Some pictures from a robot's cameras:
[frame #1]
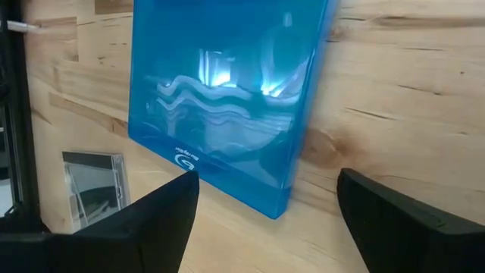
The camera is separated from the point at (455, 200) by 87 mm.
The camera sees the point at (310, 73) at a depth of 110 mm.
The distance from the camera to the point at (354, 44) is 99 mm.
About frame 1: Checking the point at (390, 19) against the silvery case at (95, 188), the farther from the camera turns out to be the silvery case at (95, 188).
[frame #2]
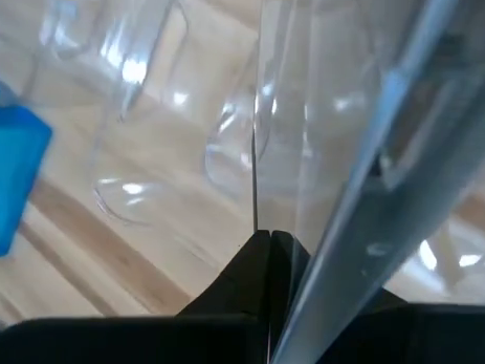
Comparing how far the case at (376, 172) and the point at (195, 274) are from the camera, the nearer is the case at (376, 172).
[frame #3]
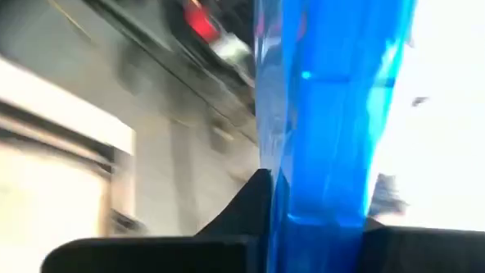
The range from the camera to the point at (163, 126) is 2590 mm.
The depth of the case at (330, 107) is 53 mm.
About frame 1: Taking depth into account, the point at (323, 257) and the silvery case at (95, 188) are 231 mm apart.
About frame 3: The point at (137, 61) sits 2766 mm from the camera.
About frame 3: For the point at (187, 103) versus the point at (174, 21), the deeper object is the point at (187, 103).
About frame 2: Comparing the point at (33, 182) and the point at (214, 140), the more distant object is the point at (33, 182).
